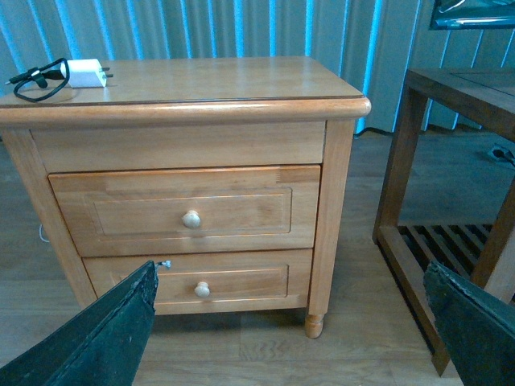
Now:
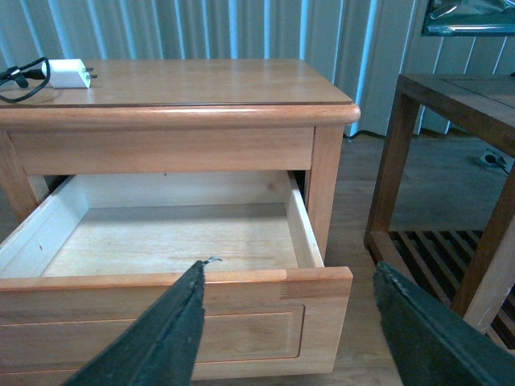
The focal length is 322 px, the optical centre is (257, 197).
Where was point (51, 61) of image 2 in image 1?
[69, 62]
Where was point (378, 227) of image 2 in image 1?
[387, 222]
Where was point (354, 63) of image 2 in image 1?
[360, 60]
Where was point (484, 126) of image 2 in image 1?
[493, 118]
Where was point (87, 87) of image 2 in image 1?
[103, 86]
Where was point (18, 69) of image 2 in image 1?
[37, 70]
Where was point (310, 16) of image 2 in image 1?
[315, 14]
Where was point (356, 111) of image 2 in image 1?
[367, 104]
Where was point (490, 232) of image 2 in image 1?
[501, 222]
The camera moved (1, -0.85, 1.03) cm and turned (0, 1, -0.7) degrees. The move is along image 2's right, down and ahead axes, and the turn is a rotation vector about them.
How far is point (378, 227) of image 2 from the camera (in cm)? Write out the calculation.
Match in image 1: (387, 222)
Lens distortion: small
With the camera's turn undone = (387, 222) rotated by (0, -1, 0.7) degrees = (380, 223)
Shift in y = 223 - 227 = -4 px, too small to triangulate
Depth ≈ 87.2 cm
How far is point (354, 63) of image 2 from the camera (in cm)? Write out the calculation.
Match in image 1: (360, 60)
Lens distortion: small
With the camera's turn undone = (360, 60) rotated by (0, -1, 0.7) degrees = (355, 62)
Shift in x = 355 - 354 = 1 px, too small to triangulate
Depth ≈ 147.9 cm
